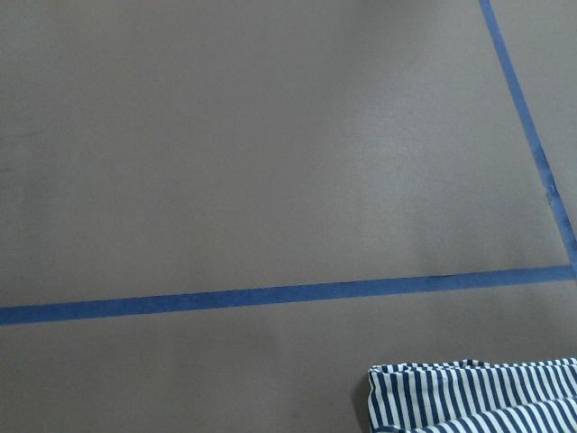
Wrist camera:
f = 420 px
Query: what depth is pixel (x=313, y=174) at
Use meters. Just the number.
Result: 0.285
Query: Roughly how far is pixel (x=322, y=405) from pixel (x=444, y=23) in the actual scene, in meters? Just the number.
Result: 0.308
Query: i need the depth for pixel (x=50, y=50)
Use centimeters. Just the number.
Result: 30.4
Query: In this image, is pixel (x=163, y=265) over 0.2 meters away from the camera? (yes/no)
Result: yes
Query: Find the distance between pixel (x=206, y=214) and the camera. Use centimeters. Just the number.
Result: 26.9
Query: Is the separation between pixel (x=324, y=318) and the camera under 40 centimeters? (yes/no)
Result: yes
